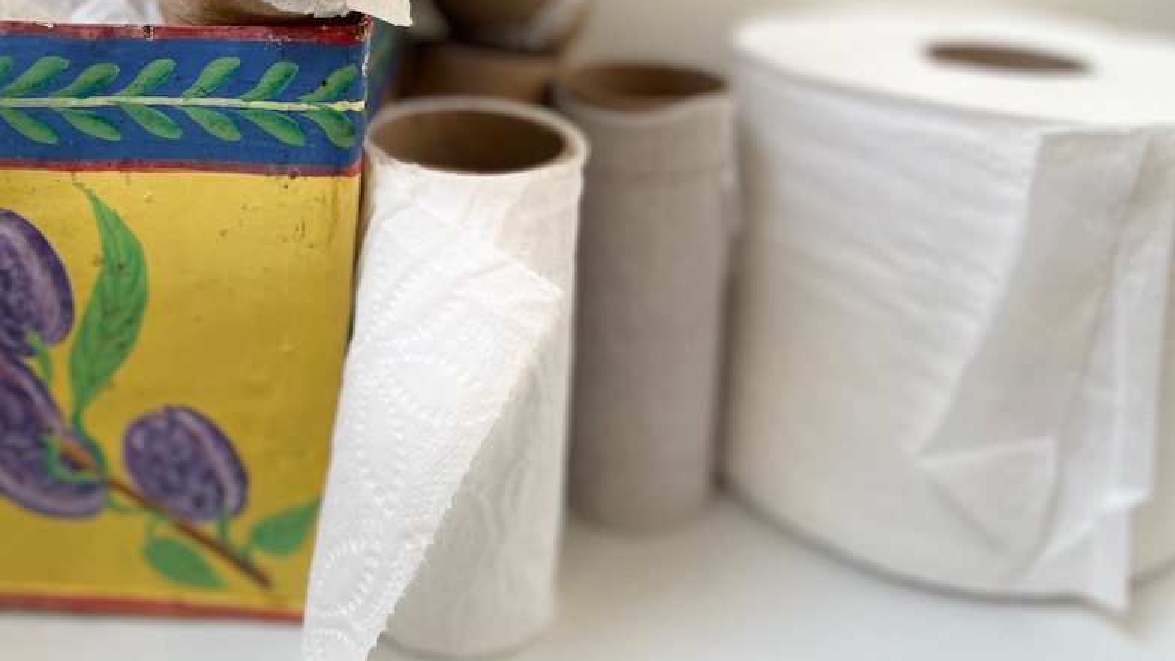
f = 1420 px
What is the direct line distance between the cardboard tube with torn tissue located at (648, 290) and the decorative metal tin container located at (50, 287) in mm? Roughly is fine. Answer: Estimated: 125 mm.
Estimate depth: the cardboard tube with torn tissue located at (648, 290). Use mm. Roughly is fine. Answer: Estimated at 302 mm.
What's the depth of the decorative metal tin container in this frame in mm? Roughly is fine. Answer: Somewhere near 249 mm.
